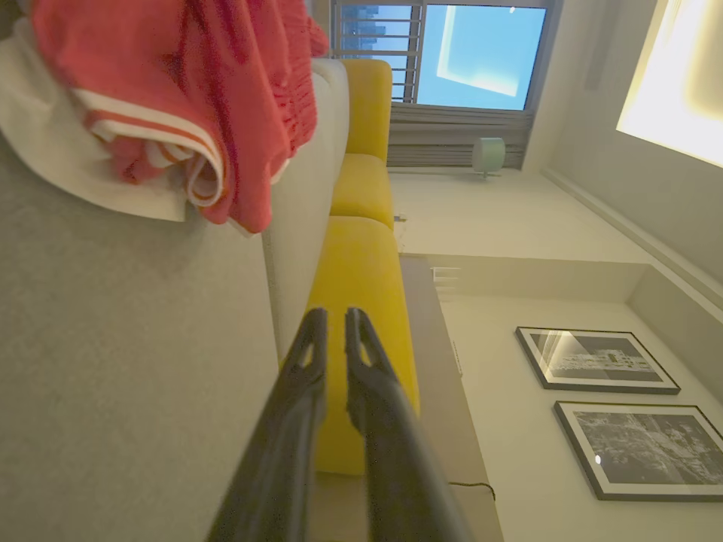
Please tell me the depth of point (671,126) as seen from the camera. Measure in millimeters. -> 2294 mm or so.
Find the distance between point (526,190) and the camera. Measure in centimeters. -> 318.8 cm.
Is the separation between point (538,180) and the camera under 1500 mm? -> No
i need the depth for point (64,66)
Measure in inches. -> Point (64,66) sits about 4.3 in away.
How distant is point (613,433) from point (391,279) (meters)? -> Roughly 1.048 m.
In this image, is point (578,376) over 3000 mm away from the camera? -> No
